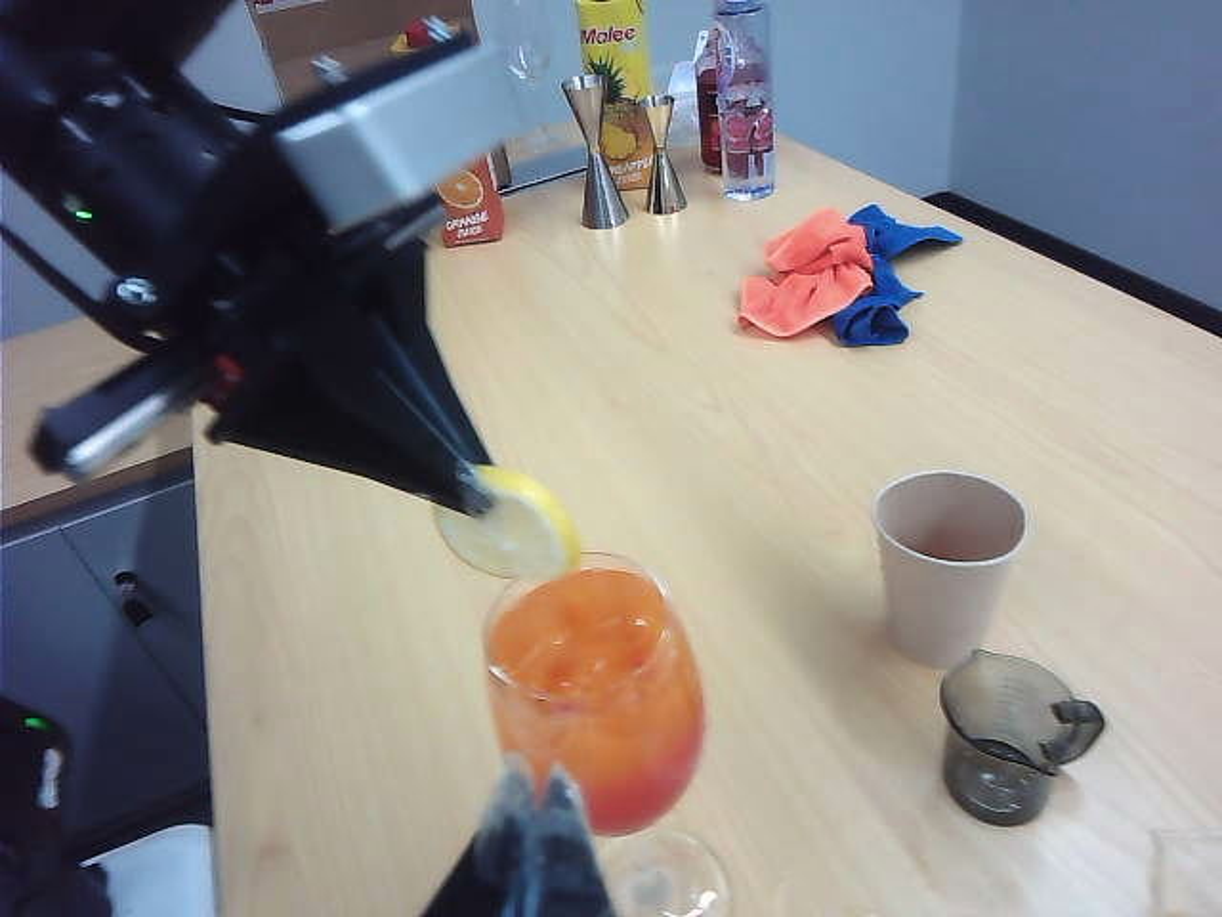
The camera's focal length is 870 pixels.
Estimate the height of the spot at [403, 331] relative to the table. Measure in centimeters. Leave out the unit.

29

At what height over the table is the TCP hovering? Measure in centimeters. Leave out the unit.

33

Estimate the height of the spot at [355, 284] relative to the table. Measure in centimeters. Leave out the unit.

31

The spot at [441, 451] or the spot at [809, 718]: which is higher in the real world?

spot at [441, 451]

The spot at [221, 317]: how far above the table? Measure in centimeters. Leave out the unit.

32

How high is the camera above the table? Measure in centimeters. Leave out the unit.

42

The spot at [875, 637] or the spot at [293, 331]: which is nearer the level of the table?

spot at [875, 637]

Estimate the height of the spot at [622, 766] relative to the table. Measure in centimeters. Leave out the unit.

17

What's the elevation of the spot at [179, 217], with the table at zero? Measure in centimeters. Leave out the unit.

34

